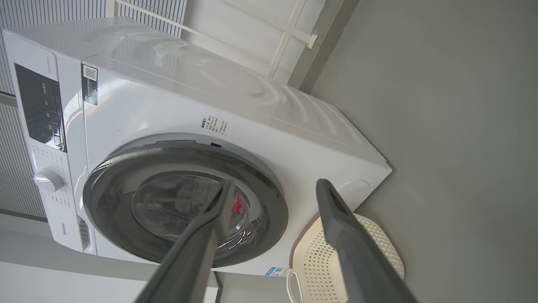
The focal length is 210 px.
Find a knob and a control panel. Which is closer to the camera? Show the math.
Knob: at (48, 180), depth ≈ 42.2 cm
Control panel: at (42, 109), depth ≈ 34.8 cm
Depths: 34.8 < 42.2
Closer: control panel
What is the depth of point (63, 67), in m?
0.311
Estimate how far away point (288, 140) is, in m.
0.439
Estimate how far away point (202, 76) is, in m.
0.468
